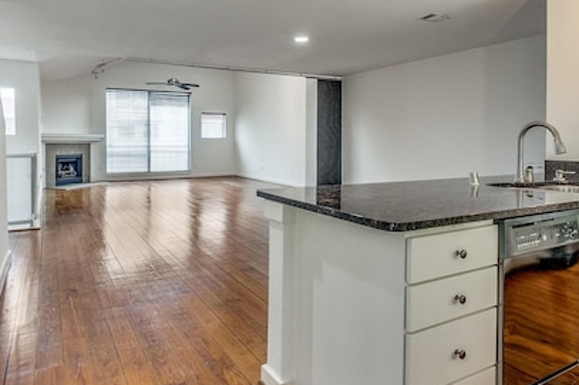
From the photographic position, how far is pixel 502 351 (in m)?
1.62

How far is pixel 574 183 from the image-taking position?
273cm

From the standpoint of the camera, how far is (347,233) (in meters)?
1.52

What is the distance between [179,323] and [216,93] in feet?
32.6

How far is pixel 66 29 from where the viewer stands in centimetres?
429

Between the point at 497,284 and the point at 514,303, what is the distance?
0.44ft

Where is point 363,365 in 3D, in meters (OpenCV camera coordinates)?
(0.25, 0.59, 1.49)

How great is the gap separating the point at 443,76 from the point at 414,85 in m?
0.55

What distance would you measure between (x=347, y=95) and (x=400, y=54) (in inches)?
82.2

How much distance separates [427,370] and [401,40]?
455 centimetres

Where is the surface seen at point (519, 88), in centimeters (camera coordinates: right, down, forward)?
(286, -132, 520)

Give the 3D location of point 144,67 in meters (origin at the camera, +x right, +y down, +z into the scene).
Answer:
(-3.89, -3.36, 10.39)

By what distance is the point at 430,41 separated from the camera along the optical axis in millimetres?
5173

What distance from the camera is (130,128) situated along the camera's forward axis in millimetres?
10470

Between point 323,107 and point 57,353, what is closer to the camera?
point 57,353

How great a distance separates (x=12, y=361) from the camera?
210 cm

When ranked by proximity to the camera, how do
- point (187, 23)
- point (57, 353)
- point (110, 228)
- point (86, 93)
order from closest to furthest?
point (57, 353)
point (187, 23)
point (110, 228)
point (86, 93)

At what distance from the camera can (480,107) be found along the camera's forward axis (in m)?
5.69

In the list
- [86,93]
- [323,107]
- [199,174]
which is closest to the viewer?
[323,107]

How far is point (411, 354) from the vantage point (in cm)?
135

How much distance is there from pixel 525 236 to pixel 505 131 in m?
4.37

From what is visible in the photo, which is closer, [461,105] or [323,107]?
[461,105]

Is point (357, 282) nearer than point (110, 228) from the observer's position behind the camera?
Yes
